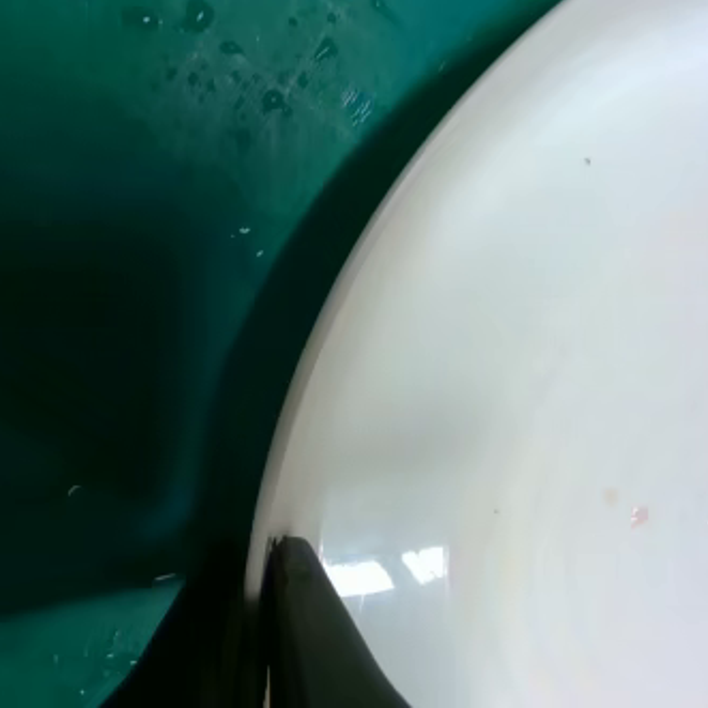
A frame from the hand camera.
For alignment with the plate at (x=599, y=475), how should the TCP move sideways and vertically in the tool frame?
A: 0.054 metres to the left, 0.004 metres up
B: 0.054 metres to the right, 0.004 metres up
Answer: B
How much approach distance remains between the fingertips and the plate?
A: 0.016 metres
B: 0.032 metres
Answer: A
